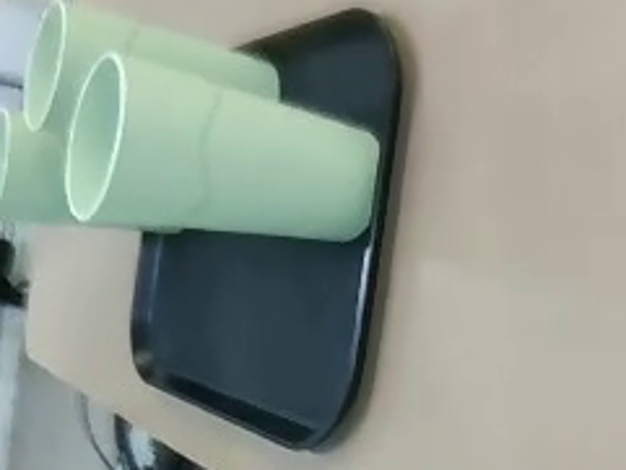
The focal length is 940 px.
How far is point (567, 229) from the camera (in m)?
0.393
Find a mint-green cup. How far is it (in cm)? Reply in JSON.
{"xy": [172, 151], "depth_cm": 44.0}
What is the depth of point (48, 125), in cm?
57.0
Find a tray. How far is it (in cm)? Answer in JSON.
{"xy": [248, 325], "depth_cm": 64.0}
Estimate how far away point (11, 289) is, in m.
4.173
